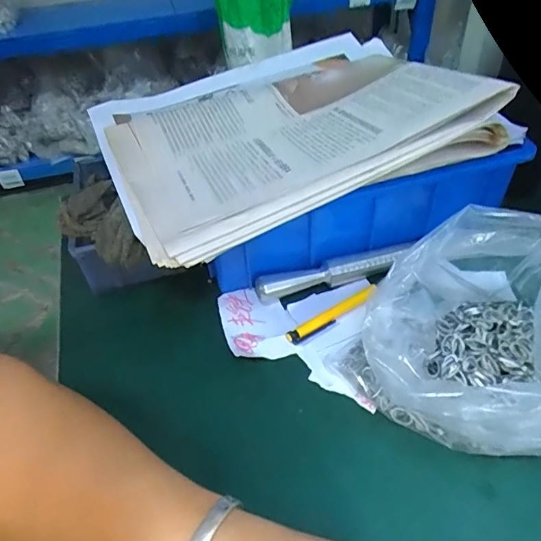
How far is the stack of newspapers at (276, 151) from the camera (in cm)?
39.6
